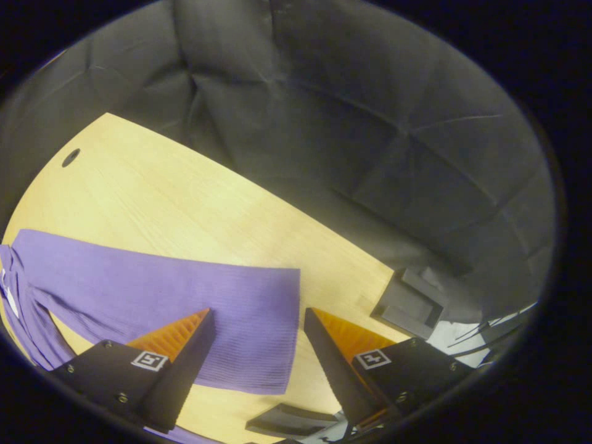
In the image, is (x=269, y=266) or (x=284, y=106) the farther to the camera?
(x=284, y=106)

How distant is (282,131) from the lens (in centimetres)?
42.9

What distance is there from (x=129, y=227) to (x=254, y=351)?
0.164m

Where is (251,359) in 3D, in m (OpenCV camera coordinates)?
(-0.026, 0.112, 0.107)

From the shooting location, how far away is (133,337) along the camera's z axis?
0.297 feet

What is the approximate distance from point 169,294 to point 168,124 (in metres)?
0.560

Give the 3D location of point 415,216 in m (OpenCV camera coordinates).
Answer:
(0.354, -0.020, 0.502)

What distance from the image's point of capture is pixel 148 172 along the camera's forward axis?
0.164 meters

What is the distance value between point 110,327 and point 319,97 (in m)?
0.499

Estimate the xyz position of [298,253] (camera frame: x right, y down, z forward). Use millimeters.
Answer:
(3, 27, 148)

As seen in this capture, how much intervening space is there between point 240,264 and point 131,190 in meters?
0.151

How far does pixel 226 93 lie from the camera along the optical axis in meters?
0.360

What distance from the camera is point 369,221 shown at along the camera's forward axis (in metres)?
0.596

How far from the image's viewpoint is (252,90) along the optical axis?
34.2 centimetres

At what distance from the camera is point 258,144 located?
0.491 meters

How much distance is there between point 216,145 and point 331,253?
0.563 meters

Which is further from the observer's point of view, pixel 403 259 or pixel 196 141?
pixel 403 259

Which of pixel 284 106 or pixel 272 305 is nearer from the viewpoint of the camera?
pixel 272 305

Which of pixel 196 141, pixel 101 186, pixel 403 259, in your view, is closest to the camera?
pixel 101 186

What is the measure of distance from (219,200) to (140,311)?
0.424 feet

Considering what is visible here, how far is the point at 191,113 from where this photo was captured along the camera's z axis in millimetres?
439

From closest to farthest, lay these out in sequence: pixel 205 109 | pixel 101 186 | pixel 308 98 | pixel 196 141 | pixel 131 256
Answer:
pixel 131 256 → pixel 101 186 → pixel 308 98 → pixel 205 109 → pixel 196 141

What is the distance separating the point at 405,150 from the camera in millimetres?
349
